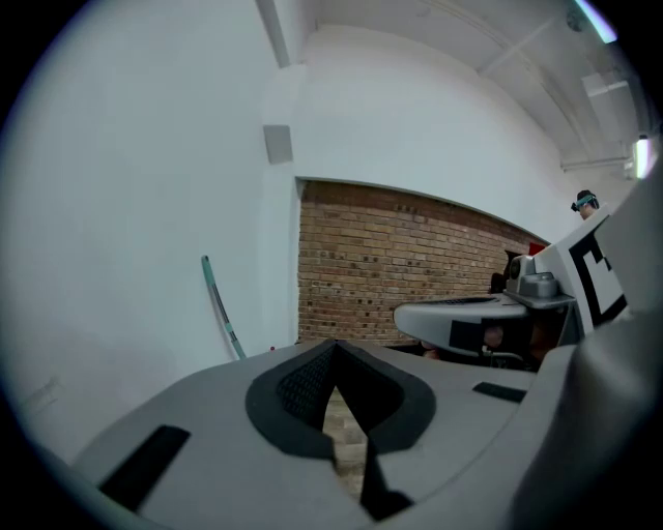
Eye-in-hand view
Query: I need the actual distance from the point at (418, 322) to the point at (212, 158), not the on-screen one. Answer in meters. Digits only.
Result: 0.645
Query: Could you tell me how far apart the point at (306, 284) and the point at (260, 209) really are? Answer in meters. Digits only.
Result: 0.618
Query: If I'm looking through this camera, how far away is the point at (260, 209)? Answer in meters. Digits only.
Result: 0.799
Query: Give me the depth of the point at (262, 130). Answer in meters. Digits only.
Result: 0.618
